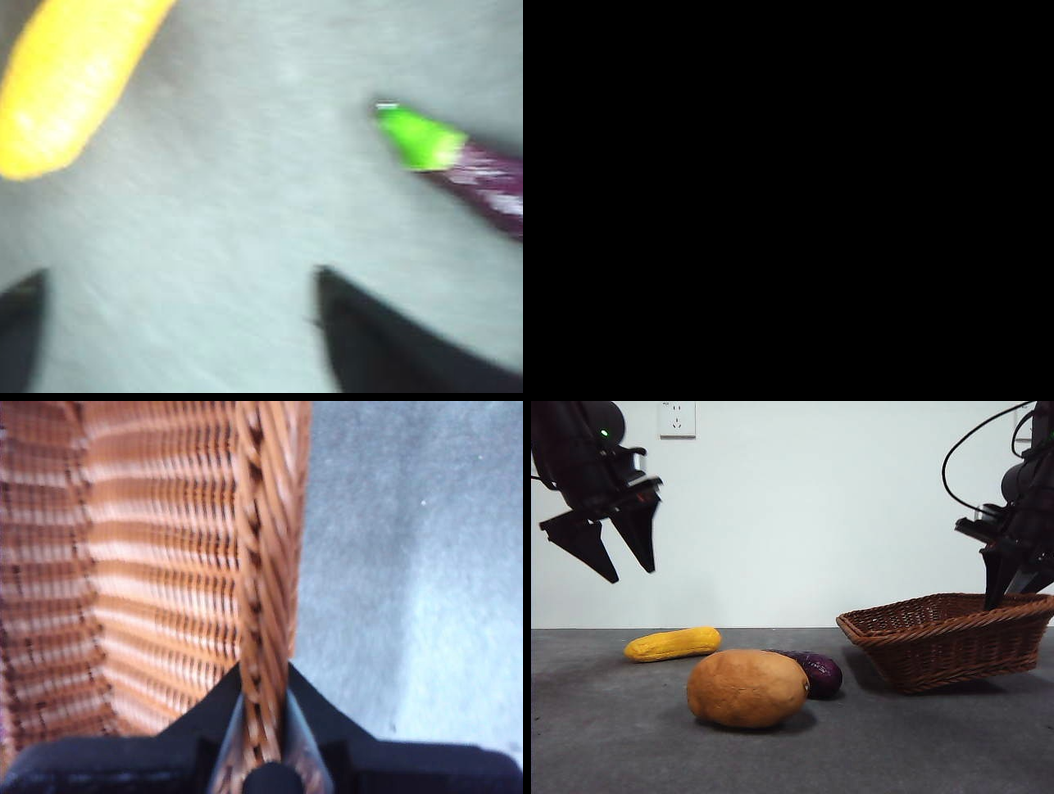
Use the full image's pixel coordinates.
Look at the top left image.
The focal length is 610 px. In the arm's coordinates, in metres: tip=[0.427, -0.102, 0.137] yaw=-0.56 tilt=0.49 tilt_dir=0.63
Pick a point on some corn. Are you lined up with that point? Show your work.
Corn: pixel (103, 15)
Going straight down, the gripper lands at: (126, 258)
Offset right in the image: about -0.012 m
Offset up in the image: about 0.086 m
Image right, in the arm's axes = (cos(yaw), sin(yaw)) = (cos(-0.56), sin(-0.56)) = (0.847, -0.531)
Image up, in the arm's axes = (-sin(yaw), cos(yaw)) = (0.531, 0.847)
Move = offset right * image right + offset up * image up = -0.012 * (0.847, -0.531) + 0.086 * (0.531, 0.847) = (0.036, 0.079) m
New position = tip + move = (0.427, -0.102) + (0.036, 0.079) = (0.463, -0.023) m
Distance to move = sqrt(0.036^2 + 0.079^2) = 0.087 m
Lined up (within 0.02 m)? 0.087 >= 0.02, so no
